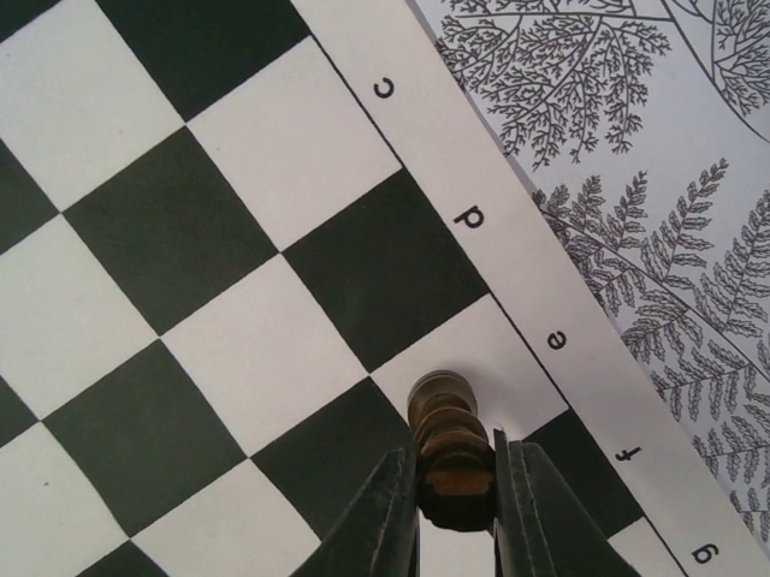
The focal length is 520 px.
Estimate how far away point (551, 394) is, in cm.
13.2
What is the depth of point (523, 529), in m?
0.06
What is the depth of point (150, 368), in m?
0.13
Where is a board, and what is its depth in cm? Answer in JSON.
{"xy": [247, 239], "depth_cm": 12.5}
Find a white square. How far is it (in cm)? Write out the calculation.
Pixel: (63, 90)
Edge pixels: (19, 32), (120, 169)
Span in the image = √((120 - 19)² + (169 - 32)²) = 170 px
Actual span ≈ 3.7 cm
Distance from the camera = focal length × actual span / span in the image = 520 × 3.7 / 170 = 11.3 cm
